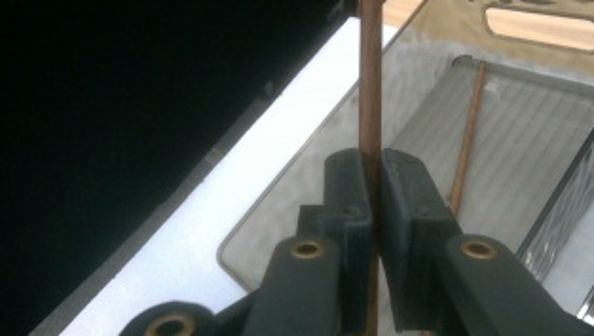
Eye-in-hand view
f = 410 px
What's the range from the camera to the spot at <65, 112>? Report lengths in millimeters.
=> around 782 mm
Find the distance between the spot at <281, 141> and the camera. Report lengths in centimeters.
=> around 41 cm
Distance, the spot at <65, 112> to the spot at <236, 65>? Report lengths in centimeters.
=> around 40 cm
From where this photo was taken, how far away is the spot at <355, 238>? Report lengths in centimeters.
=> around 7 cm
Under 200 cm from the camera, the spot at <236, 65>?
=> yes
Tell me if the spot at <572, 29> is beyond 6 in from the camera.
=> yes
